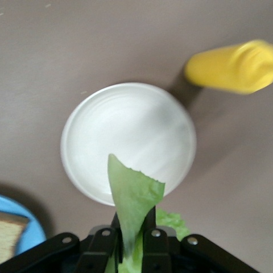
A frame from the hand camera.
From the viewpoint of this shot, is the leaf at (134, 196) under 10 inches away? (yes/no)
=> yes
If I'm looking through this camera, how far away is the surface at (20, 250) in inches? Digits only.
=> 15.4
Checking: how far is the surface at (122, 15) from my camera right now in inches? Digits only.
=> 12.0
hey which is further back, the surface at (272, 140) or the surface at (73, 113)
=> surface at (272, 140)
